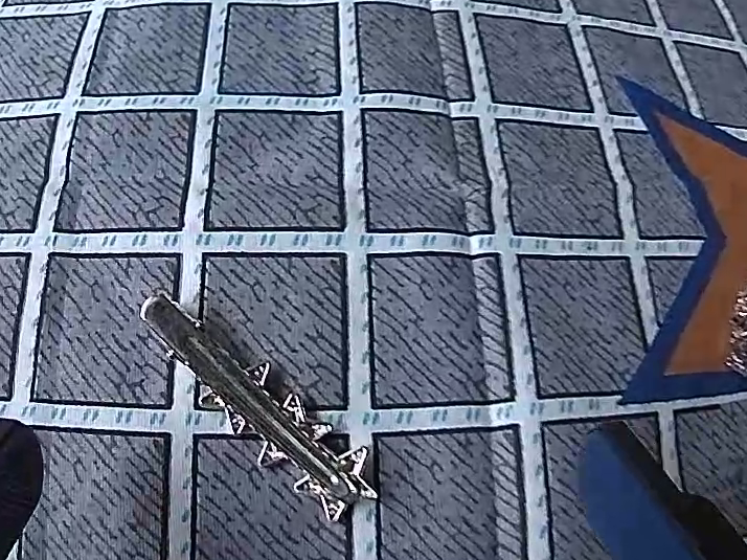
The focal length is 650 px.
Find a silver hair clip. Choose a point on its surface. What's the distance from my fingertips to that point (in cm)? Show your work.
Where the fingertips would meet: at (308, 408), depth ≈ 13.1 cm
Silver hair clip: at (287, 432), depth ≈ 13.1 cm
Forward = object depth - fingertip depth = 13.1 - 13.1 = 0.0 cm
Right of the fingertips ≈ -0.4 cm
Down from the fingertips ≈ 0.6 cm
Total distance = sqrt(forward^2 + right^2 + down^2) = sqrt(0.0^2 + (-0.4)^2 + 0.6^2) = 0.7 cm
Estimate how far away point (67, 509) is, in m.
0.13
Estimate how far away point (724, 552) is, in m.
0.06
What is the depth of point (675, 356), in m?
0.15
